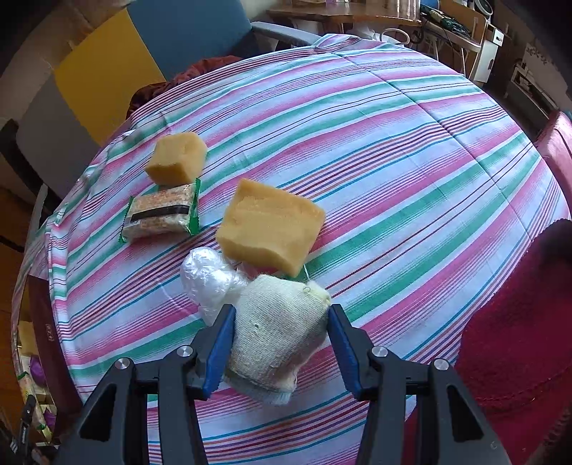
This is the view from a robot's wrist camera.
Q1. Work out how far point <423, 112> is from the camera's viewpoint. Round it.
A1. approx. 20 centimeters

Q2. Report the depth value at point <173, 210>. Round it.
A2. approx. 19 centimeters

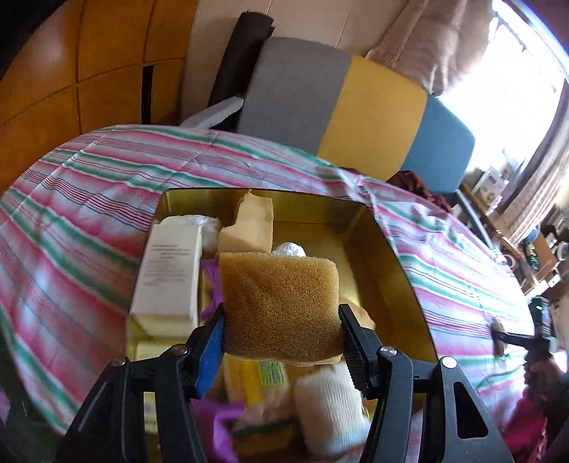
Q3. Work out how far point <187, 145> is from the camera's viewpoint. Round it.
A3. approx. 39 centimeters

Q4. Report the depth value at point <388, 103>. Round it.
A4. approx. 69 centimeters

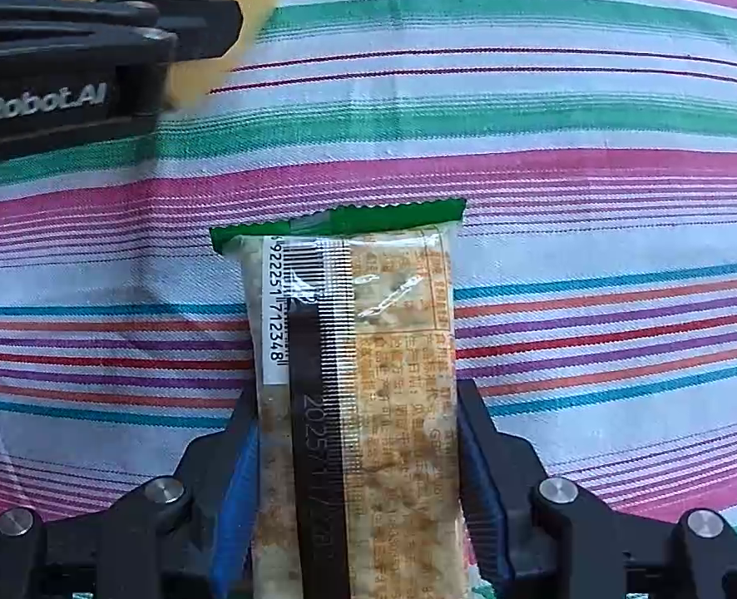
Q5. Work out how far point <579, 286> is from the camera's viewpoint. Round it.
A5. approx. 13 centimeters

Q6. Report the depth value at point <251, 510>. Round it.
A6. approx. 9 centimeters

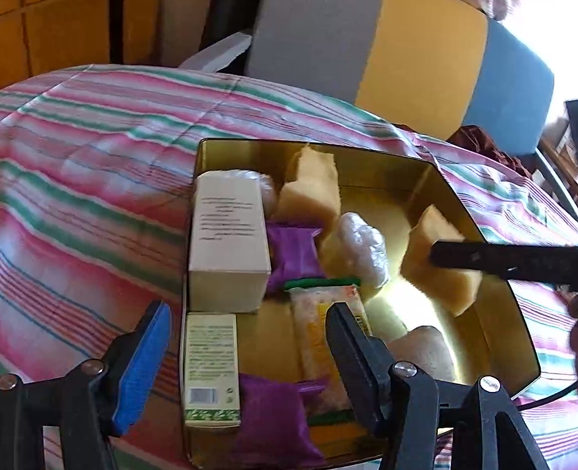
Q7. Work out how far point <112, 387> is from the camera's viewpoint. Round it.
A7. approx. 6 centimeters

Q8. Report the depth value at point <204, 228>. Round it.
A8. approx. 20 centimeters

